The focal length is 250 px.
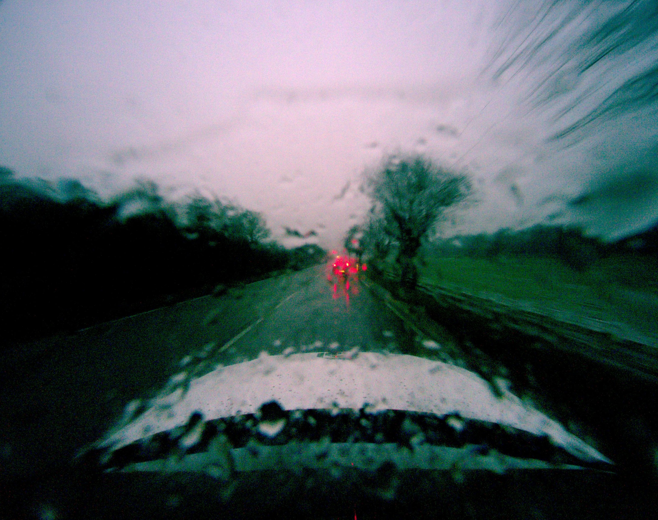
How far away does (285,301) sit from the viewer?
925 cm

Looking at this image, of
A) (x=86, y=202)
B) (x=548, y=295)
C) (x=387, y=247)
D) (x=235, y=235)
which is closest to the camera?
(x=86, y=202)

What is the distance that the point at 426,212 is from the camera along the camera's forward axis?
60.5 feet

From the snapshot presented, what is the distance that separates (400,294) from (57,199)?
572 inches

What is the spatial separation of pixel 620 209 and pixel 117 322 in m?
11.4

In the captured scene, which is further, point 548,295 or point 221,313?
point 548,295

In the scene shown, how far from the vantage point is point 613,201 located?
15.0ft

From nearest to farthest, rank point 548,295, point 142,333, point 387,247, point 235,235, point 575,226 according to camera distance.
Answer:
1. point 575,226
2. point 142,333
3. point 548,295
4. point 235,235
5. point 387,247

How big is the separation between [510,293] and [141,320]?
28.0 meters

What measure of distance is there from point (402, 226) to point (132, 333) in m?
18.1

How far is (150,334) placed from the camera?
5277mm

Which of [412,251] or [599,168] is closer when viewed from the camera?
[599,168]

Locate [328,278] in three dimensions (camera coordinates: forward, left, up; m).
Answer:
(21.51, 0.43, -1.69)

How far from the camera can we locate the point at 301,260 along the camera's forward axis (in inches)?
2355

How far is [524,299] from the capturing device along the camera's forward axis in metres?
20.3

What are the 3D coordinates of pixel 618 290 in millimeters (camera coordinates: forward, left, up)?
(24006, -27728, -3054)

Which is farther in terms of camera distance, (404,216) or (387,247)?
(387,247)

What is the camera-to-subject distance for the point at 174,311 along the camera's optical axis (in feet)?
25.3

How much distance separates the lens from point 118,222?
12.5m

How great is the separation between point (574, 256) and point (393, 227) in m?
18.3

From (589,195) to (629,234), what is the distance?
60.9 inches

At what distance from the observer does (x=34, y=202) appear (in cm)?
954

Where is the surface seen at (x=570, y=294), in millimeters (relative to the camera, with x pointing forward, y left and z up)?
(21901, -21043, -3141)
